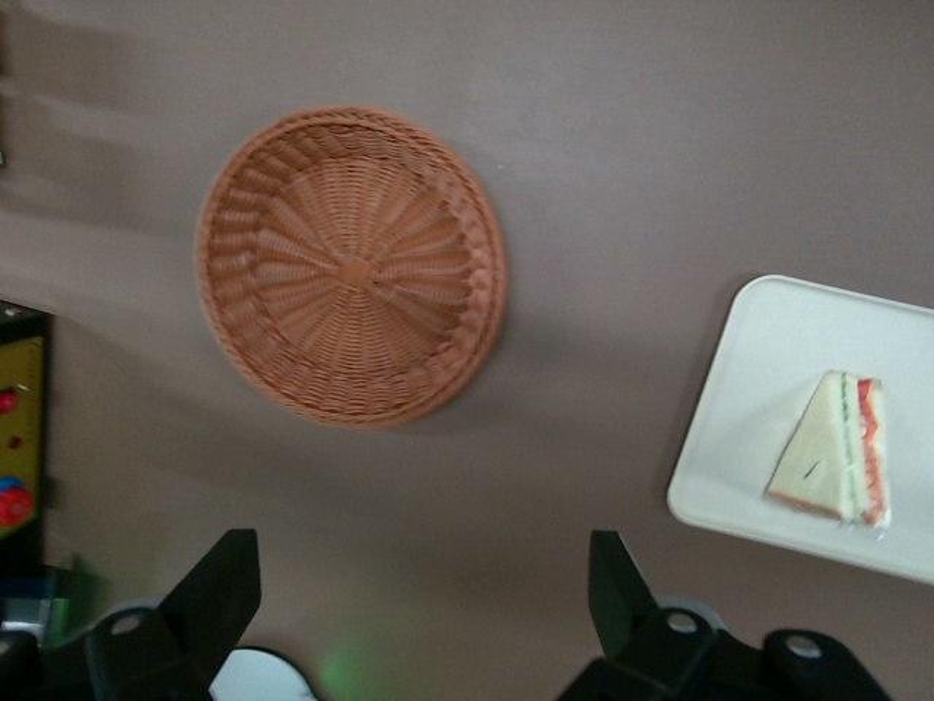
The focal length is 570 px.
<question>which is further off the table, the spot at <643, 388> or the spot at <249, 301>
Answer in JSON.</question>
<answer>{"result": "spot at <249, 301>"}</answer>
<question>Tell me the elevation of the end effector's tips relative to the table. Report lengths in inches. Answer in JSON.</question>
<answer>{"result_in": 16.4}</answer>
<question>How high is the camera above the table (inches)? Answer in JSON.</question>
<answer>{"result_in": 22.0}</answer>
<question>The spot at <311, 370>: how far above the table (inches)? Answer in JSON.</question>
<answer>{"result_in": 0.9}</answer>
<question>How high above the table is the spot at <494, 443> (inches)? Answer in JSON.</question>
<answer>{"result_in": 0.0}</answer>
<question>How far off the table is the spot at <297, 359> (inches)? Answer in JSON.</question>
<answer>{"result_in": 0.8}</answer>
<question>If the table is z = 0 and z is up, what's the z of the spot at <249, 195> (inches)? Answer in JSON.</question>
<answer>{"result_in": 1.4}</answer>
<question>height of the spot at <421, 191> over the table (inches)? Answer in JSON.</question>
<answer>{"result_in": 0.7}</answer>
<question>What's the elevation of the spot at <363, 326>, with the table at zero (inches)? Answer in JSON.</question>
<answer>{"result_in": 0.6}</answer>
